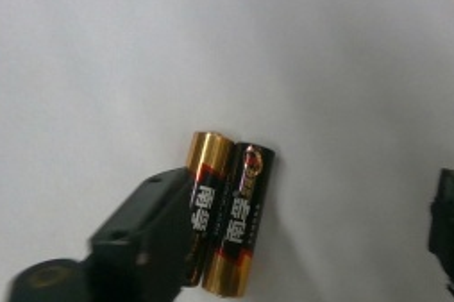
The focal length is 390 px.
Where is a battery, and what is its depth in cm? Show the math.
Pixel: (235, 231)
Opposite edges: (221, 296), (253, 146)
Size in the image = sqrt((253 - 221)**2 + (296 - 146)**2) = 153 px
Physical size ~ 4.9 cm
Distance from the camera = focal length * physical size / size in the image = 390 * 4.9 / 153 = 12.5 cm
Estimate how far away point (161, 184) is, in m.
0.087
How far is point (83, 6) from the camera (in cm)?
14.2
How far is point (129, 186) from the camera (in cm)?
13.6
